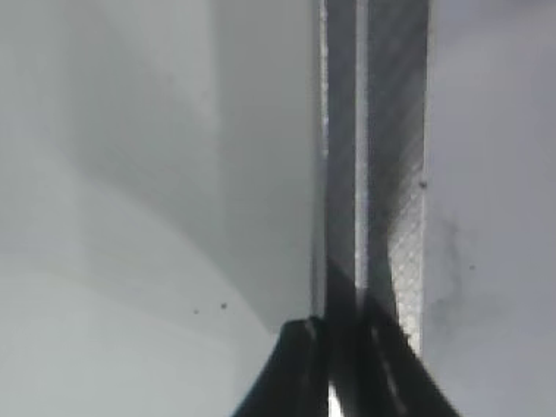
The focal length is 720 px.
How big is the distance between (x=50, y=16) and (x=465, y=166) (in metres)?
0.07

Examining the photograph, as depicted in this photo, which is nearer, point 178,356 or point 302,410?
point 302,410

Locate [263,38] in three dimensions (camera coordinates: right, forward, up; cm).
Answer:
(-0.2, 11.0, 2.6)

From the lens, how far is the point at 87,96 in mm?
114

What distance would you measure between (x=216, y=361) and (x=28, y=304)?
33 millimetres

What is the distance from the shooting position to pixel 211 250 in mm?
123

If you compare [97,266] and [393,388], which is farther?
[97,266]

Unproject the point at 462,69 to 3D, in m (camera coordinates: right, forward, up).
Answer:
(0.029, 0.109, 0.021)

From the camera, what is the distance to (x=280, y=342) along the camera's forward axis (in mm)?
107

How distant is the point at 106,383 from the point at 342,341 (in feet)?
0.14

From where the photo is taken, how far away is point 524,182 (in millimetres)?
116

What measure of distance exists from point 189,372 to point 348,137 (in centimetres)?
5.2

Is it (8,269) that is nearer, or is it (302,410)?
(302,410)

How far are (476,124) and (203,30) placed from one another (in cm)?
4.5

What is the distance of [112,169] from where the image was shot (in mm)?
118

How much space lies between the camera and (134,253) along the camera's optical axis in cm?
12.4

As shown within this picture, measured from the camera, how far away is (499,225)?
11.9cm

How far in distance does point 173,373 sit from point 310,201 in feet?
0.13

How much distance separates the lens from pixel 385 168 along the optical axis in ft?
0.38

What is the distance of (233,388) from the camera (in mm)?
134

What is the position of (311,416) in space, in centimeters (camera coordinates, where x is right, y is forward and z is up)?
(0.4, 9.1, -2.6)
